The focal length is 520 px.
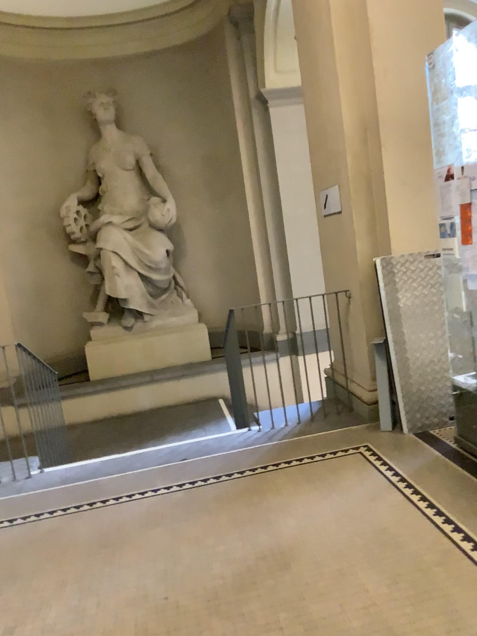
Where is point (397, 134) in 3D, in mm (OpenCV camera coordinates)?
(1112, -1280, 3682)

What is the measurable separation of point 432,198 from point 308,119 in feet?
4.21

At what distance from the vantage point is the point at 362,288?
13.0 ft

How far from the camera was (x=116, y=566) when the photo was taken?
2.57m

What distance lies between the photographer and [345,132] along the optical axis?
3.84m

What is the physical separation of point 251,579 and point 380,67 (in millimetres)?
3277

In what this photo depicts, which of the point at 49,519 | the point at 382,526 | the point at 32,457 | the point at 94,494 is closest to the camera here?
the point at 382,526

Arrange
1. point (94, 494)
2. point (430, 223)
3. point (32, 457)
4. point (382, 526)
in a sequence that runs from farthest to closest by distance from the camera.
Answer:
point (32, 457) → point (430, 223) → point (94, 494) → point (382, 526)

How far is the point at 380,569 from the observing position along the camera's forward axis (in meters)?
2.26

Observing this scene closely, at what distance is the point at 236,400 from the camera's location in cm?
423

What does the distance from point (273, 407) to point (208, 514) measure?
1.39m

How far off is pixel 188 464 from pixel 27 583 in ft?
4.36

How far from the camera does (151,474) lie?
11.7 feet

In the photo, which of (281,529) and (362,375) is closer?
(281,529)

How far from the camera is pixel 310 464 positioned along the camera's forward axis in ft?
11.1

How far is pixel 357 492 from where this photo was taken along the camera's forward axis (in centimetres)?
294

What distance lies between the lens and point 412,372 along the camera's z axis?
12.2 feet

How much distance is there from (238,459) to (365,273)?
1646 mm

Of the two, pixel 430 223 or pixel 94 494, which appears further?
pixel 430 223

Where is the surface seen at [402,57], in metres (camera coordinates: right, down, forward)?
(1.12, -1.78, 3.61)

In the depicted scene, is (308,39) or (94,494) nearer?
(94,494)

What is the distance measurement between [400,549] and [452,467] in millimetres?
898

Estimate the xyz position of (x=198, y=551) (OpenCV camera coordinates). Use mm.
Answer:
(-202, 1169, 2598)
